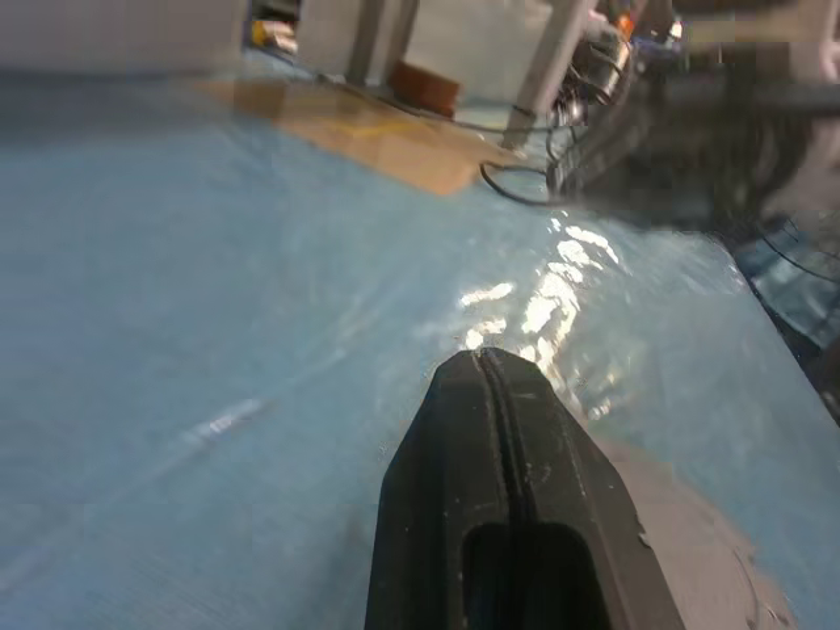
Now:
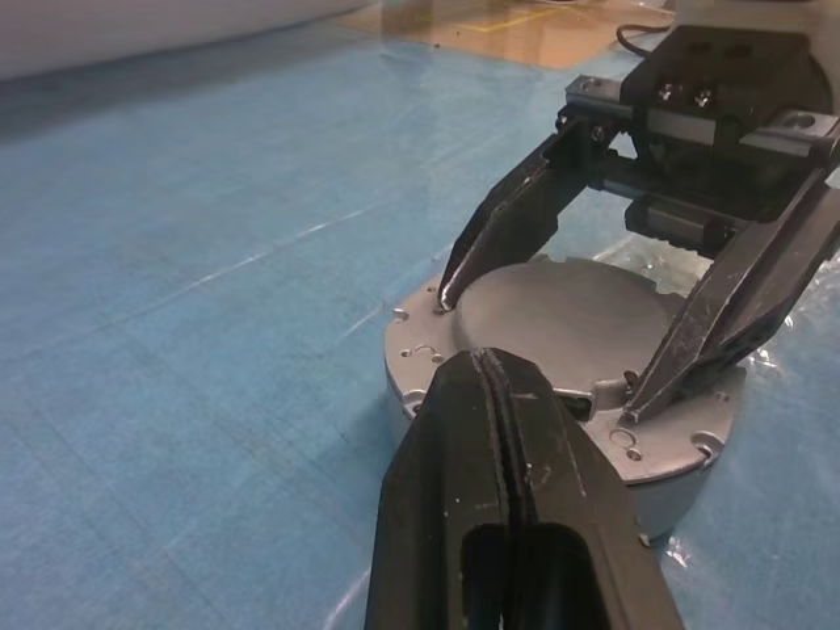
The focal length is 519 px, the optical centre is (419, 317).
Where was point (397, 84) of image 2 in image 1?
[277, 186]
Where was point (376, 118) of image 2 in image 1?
[267, 232]
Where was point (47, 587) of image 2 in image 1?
out of view
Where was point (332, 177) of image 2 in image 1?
[239, 319]
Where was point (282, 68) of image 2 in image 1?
[128, 137]
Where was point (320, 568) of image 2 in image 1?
out of view
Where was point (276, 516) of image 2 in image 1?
out of view
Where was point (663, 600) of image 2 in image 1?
on the gripper
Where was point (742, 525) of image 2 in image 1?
out of view
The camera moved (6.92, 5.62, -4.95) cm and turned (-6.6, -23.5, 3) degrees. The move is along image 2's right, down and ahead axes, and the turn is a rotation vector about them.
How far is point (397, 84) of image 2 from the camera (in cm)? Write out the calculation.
Match in image 1: (277, 186)
Lens distortion: small
With the camera's turn undone = (277, 186) rotated by (6.6, 23.5, -3) degrees = (484, 126)
Shift in x = 484 - 397 = 87 px
Pixels from centre = 484 - 419 = 65 px
Depth = (focal length * move right - pixels from centre * move ahead) / shift = (519 * 6.92 - 65 * (-4.95)) / 87 = (3591.48 - (-321.75)) / 87 = 3913.23 / 87 = 45.0 cm
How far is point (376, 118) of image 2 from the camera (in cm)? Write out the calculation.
Match in image 1: (267, 232)
Lens distortion: small
With the camera's turn undone = (267, 232) rotated by (6.6, 23.5, -3) degrees = (478, 175)
Shift in x = 478 - 376 = 102 px
Pixels from centre = 478 - 419 = 59 px
Depth = (focal length * move right - pixels from centre * move ahead) / shift = (519 * 6.92 - 59 * (-4.95)) / 102 = (3591.48 - (-292.05)) / 102 = 3883.53 / 102 = 38.1 cm
